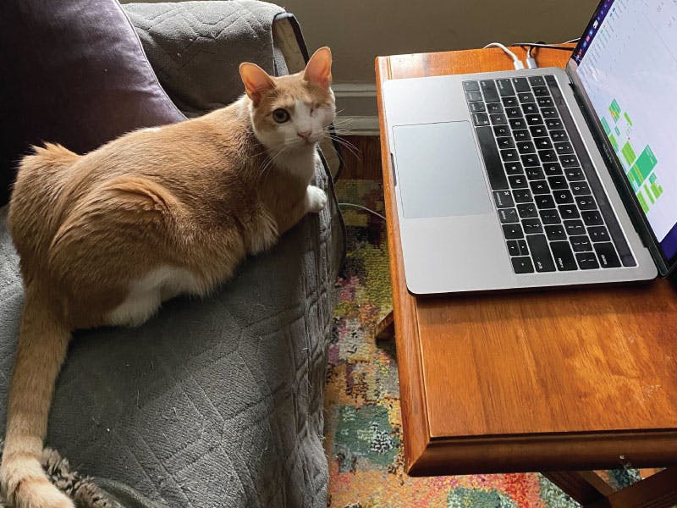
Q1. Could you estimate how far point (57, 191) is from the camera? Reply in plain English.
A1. The z-distance from the camera to point (57, 191) is 35.9 in.

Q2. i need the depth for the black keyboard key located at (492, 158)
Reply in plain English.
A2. The black keyboard key located at (492, 158) has a depth from the camera of 32.8 in.

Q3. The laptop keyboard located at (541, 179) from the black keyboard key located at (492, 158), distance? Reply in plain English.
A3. The direct distance between the laptop keyboard located at (541, 179) and the black keyboard key located at (492, 158) works out to 2.3 in.

